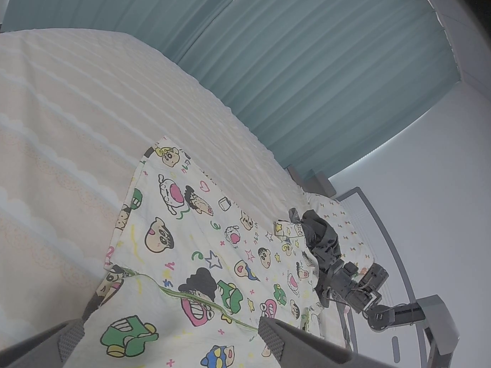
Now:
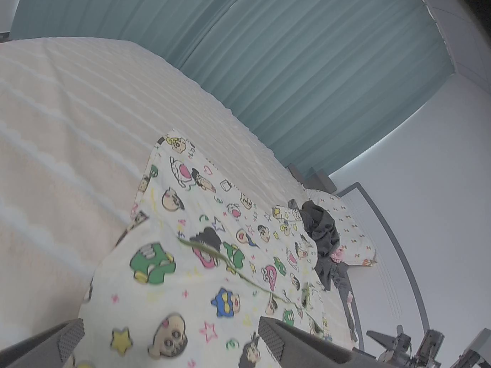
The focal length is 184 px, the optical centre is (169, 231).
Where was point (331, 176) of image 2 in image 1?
[331, 179]
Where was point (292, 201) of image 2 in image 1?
[293, 210]
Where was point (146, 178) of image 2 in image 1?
[127, 209]
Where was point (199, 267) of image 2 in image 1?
[188, 327]
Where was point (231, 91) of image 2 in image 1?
[231, 88]
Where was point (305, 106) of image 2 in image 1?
[307, 107]
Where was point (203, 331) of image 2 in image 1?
out of view
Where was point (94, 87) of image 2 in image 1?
[73, 87]
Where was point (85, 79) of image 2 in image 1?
[63, 77]
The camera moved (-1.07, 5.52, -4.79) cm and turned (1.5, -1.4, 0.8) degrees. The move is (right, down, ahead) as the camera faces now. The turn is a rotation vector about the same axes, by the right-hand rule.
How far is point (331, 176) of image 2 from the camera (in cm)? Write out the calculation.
Same point in image 1: (331, 179)
Lens distortion: too large to triangulate
Depth ≈ 142.2 cm
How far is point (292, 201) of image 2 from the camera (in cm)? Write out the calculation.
Same point in image 1: (293, 210)
Lens distortion: too large to triangulate
Depth ≈ 69.7 cm
